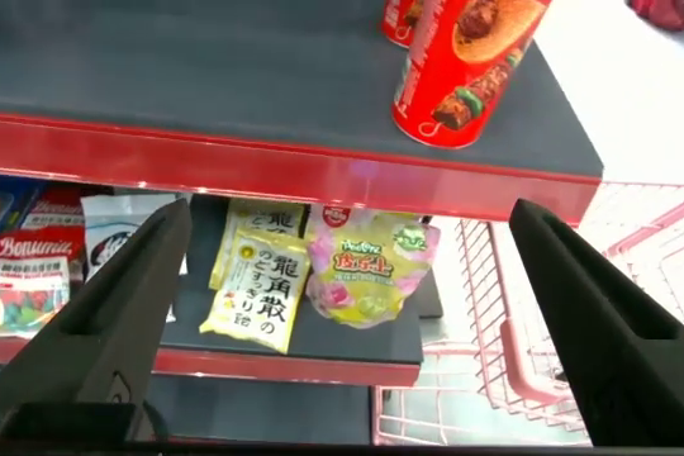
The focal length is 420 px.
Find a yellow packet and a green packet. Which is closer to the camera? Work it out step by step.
Yellow packet: pixel (262, 285), depth ≈ 64.1 cm
Green packet: pixel (369, 265), depth ≈ 56.1 cm
Comparison: 56.1 < 64.1
Closer: green packet
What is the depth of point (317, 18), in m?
0.383
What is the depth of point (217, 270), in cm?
66.4
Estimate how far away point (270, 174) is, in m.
0.285
